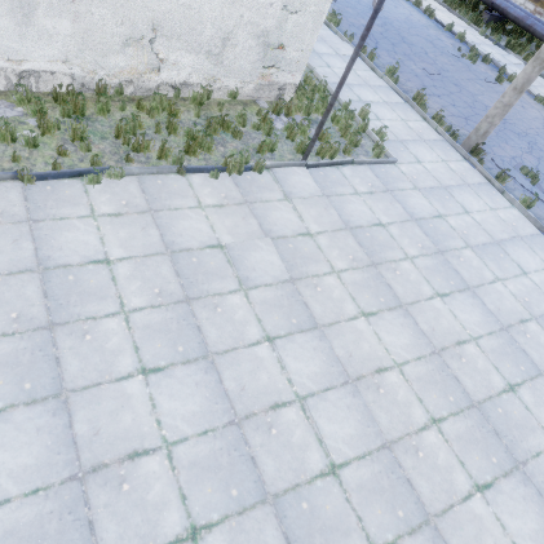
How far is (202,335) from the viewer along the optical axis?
20.0 feet

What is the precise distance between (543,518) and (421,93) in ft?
41.6

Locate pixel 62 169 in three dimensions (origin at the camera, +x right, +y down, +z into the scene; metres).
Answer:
(-3.73, -1.80, 7.02)

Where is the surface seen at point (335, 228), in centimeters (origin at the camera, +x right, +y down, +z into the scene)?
(127, -90, 884)

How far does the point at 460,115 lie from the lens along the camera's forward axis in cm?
1536

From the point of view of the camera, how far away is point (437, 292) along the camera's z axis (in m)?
8.63

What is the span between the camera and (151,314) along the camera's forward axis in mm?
5999

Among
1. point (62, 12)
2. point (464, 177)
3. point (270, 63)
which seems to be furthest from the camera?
point (464, 177)

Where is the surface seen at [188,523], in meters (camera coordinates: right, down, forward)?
(-0.96, 2.83, 4.49)

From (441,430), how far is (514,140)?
41.9 ft

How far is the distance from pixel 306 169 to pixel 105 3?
17.3 feet

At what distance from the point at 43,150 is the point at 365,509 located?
25.7ft

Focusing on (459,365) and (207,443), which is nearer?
(207,443)

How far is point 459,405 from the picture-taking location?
22.9ft

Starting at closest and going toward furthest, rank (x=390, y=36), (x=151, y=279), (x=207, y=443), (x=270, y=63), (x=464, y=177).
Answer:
(x=207, y=443), (x=151, y=279), (x=270, y=63), (x=464, y=177), (x=390, y=36)

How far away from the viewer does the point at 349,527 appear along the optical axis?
16.8 feet

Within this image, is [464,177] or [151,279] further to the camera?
[464,177]

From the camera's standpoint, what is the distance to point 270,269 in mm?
7410

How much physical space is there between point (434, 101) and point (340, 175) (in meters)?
7.55

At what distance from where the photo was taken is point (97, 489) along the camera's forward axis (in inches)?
172

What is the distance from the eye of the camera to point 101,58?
8.52 metres

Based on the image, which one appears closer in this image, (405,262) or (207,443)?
(207,443)

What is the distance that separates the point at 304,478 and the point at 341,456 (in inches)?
25.8
